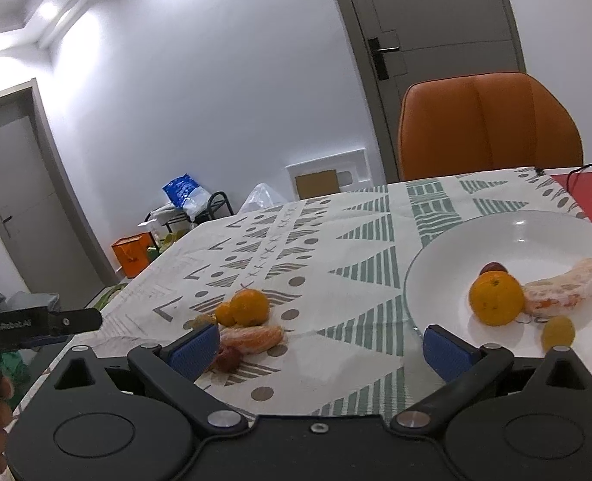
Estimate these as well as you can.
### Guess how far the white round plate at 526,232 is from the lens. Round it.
About 25 centimetres

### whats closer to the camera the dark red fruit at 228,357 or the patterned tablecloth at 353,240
The dark red fruit

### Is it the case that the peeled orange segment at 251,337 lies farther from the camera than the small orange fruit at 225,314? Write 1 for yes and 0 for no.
0

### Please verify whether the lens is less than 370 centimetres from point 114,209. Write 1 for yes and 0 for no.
1

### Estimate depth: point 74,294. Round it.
About 224 centimetres

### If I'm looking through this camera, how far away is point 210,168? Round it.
About 197 centimetres

